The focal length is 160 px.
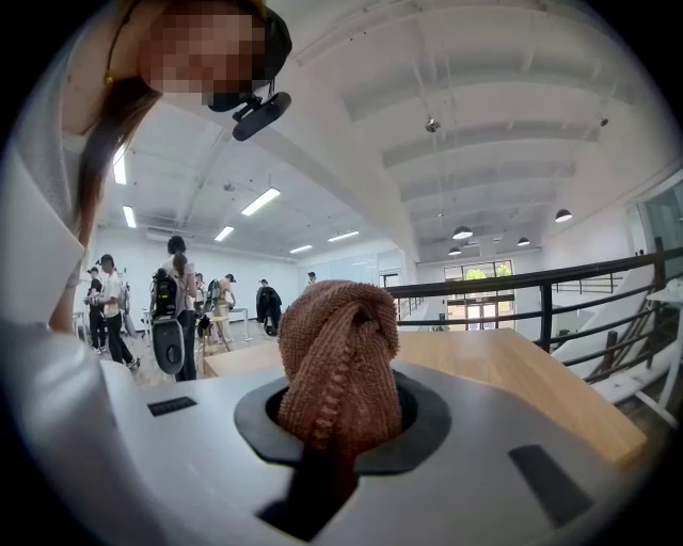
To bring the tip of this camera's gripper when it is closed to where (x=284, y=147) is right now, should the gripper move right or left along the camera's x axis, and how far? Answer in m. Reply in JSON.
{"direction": "left", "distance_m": 0.492}

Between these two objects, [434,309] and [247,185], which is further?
[434,309]

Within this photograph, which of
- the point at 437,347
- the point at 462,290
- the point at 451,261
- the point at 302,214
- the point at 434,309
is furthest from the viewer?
the point at 434,309

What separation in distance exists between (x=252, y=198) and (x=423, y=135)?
453.3cm

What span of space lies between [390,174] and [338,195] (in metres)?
2.522

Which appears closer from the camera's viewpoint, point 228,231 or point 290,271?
point 228,231

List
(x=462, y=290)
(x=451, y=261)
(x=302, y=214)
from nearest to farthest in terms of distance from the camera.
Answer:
(x=462, y=290)
(x=302, y=214)
(x=451, y=261)

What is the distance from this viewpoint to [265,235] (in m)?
6.497

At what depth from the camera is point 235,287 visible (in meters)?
6.144

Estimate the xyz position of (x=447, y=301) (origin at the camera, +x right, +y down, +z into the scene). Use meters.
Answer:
(5.344, 1.343, 7.574)

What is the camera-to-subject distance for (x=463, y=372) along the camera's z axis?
0.408 meters

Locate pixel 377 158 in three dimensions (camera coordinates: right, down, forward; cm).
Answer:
(67.1, -247.6, 293.3)

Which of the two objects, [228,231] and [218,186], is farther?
[228,231]

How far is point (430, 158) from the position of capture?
2.924m

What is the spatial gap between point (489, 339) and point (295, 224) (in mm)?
6445

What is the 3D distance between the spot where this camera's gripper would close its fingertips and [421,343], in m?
0.770

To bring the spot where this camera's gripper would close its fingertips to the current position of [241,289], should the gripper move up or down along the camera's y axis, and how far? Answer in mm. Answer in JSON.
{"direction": "down", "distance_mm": 559}

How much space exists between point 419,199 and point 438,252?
3.280 metres

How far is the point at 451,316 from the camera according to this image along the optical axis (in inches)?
291.40

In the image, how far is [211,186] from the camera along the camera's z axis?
3058mm

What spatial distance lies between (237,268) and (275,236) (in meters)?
2.202

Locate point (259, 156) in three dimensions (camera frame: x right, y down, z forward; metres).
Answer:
(-1.743, -2.440, 2.623)

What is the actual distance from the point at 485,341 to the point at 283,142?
1.831 m

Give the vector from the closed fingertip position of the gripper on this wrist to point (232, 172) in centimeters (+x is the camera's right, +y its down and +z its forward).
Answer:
(-256.5, -240.6, 274.5)

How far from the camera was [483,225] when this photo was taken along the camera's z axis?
17.477 ft

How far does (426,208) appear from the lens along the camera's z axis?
193.06 inches

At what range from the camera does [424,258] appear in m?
7.133
